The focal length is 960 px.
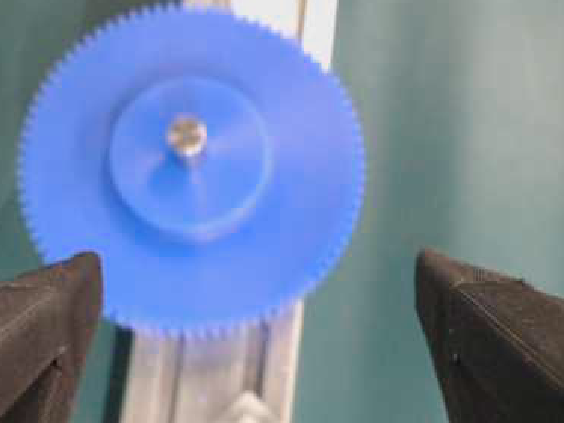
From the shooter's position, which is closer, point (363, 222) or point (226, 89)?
point (226, 89)

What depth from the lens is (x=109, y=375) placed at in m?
0.364

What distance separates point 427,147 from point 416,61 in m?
0.039

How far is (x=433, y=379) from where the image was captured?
37.1 centimetres

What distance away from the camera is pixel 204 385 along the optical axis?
1.114 ft

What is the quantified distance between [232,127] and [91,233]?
61 mm

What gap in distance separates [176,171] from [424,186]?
0.115 meters

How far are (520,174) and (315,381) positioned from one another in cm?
12.1

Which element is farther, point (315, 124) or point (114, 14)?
point (114, 14)

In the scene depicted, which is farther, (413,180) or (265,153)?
(413,180)

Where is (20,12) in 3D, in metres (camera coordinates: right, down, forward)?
(-0.111, -0.085, 0.410)

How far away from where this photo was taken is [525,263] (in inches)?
15.20

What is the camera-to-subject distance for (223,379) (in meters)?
0.340

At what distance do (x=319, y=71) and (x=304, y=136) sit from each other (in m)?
0.027

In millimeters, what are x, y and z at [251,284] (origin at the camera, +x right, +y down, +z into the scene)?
(-10, 25, 329)

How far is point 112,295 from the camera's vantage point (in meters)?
0.326

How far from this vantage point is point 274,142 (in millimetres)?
342

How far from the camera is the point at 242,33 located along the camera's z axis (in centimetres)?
35.7

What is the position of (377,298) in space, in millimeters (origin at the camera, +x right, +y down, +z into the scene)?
(38, 34, 380)

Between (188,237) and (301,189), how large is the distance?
43 mm

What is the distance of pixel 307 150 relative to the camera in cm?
34.3
